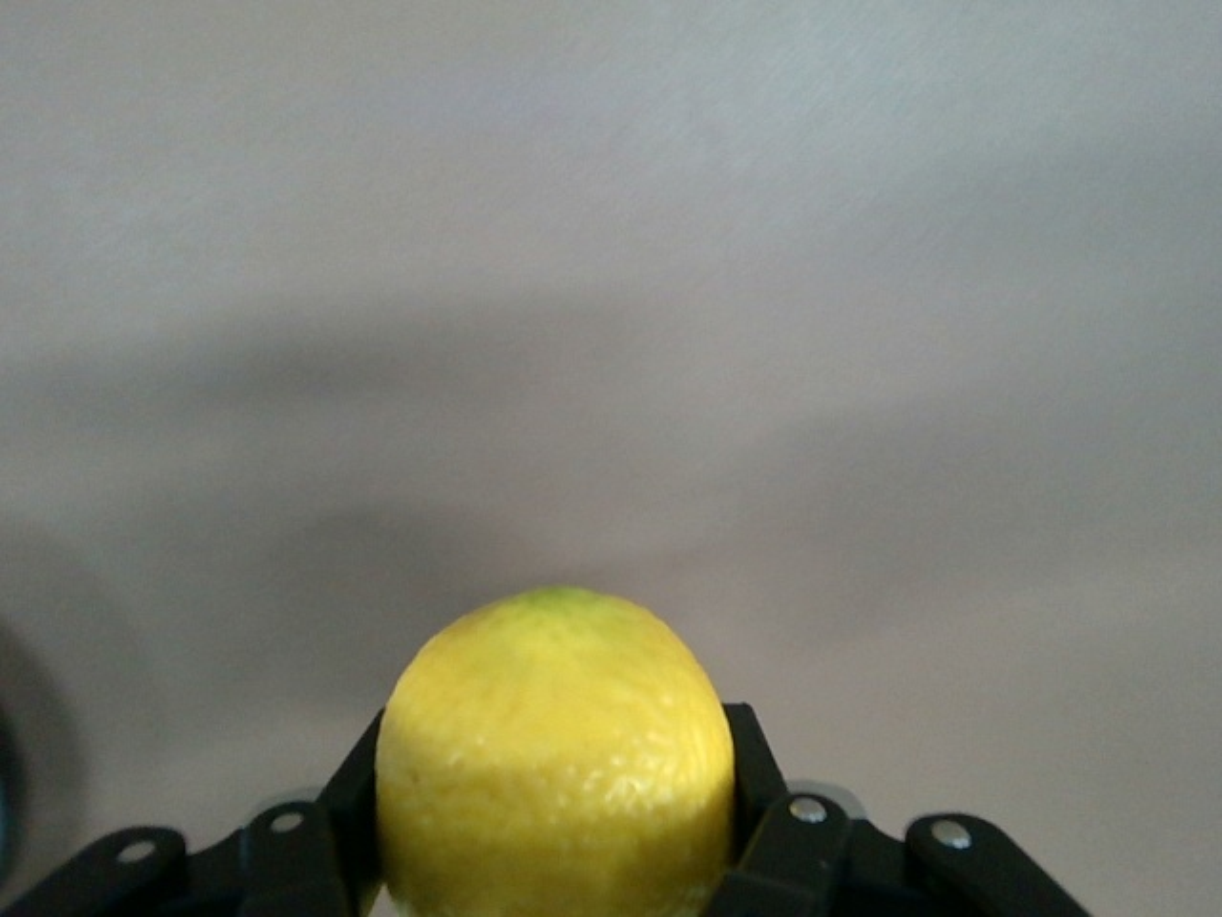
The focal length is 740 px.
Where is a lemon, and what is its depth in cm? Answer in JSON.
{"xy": [558, 749], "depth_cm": 11.4}
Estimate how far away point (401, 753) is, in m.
0.121
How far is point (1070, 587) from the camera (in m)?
0.271
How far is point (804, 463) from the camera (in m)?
0.253
